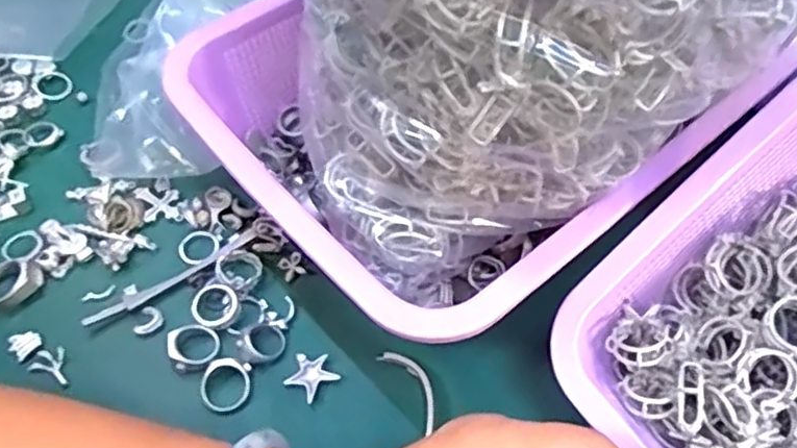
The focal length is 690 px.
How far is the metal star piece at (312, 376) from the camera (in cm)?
34.3
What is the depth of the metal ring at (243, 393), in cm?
33.4
